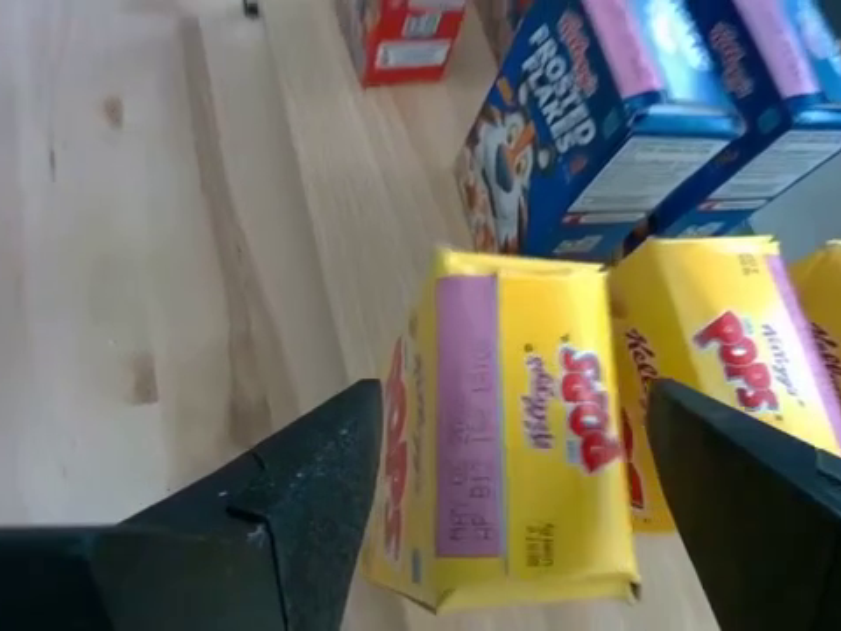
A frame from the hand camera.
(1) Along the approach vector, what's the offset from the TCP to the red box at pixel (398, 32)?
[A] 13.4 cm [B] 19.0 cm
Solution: [B] 19.0 cm
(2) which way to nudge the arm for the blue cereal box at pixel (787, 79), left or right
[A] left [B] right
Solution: [B] right
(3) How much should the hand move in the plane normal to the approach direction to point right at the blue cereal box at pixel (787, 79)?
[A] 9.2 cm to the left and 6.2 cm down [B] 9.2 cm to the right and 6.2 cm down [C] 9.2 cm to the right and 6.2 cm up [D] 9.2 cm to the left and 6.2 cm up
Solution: [C] 9.2 cm to the right and 6.2 cm up
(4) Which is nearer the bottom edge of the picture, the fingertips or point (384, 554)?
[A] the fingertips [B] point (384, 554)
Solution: [B] point (384, 554)
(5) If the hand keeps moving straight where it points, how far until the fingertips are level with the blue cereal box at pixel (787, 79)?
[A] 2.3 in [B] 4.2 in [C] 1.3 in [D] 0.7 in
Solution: [B] 4.2 in
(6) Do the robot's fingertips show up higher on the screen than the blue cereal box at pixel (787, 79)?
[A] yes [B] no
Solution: [B] no
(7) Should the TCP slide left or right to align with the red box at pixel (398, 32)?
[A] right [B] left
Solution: [B] left
